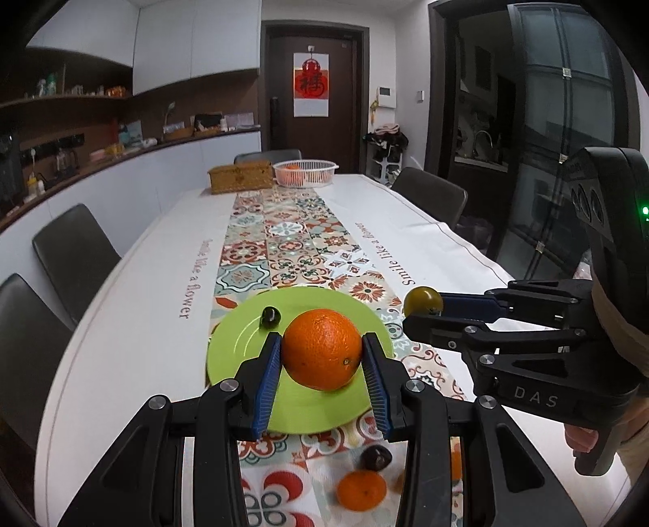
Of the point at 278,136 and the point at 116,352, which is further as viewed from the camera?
the point at 278,136

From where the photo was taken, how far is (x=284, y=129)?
2.028 meters

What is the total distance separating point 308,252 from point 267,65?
2.160m

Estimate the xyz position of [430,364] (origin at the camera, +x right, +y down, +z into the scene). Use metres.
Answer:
(0.137, 0.112, 0.278)

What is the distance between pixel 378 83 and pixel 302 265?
2268 millimetres

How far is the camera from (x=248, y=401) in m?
0.072

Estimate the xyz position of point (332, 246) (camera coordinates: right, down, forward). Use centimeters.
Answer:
(2.2, -6.2, 52.9)

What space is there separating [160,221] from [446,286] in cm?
84.4

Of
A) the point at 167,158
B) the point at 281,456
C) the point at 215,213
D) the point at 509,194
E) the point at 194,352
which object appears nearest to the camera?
the point at 281,456

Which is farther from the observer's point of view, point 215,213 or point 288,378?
point 215,213

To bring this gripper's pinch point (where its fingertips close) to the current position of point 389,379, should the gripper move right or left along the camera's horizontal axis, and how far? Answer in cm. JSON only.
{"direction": "right", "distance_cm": 2.5}

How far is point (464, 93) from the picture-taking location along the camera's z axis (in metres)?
1.777

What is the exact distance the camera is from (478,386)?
85 mm

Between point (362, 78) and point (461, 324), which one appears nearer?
point (461, 324)

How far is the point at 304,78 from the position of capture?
177.6 centimetres

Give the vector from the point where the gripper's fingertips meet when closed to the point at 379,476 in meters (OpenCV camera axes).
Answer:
(0.048, 0.131, 0.021)

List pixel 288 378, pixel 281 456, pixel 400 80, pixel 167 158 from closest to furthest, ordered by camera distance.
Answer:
pixel 281 456 < pixel 288 378 < pixel 167 158 < pixel 400 80

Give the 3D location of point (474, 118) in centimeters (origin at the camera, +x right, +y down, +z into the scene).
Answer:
(173.1, -177.9, 200.5)

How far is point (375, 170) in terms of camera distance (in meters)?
2.146

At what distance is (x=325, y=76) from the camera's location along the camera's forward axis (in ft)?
5.900

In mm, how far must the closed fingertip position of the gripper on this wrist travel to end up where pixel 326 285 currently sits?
285

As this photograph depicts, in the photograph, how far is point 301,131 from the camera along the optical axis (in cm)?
207.7

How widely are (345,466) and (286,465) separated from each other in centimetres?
5.4

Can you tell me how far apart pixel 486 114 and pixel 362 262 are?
3023mm

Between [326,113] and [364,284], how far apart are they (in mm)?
2241

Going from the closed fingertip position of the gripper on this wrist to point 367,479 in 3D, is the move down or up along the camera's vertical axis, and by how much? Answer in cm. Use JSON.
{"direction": "down", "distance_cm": 12.8}

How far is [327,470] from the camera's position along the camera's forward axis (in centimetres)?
17.9
